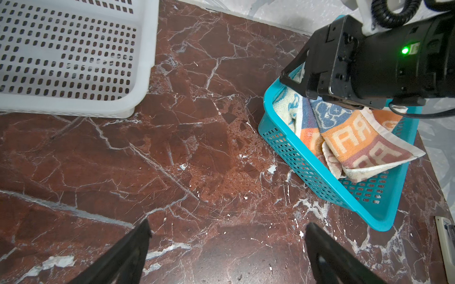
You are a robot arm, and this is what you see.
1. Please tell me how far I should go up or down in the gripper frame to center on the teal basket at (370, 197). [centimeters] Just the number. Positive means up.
-11.3
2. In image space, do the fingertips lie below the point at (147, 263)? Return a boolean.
False
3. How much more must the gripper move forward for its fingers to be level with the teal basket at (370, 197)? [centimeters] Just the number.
13.7
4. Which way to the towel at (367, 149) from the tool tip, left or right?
right
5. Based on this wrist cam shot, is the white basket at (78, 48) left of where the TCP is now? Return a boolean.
True
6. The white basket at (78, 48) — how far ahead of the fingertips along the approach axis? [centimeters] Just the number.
24.7
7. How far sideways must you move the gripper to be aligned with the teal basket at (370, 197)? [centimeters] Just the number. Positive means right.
+24.6
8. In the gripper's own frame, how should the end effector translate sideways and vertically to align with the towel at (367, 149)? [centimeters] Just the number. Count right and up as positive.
[+26.9, -6.0]
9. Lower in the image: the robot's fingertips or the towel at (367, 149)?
The robot's fingertips
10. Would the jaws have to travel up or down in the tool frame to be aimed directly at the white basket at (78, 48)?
up
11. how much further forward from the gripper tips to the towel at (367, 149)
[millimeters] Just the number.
198
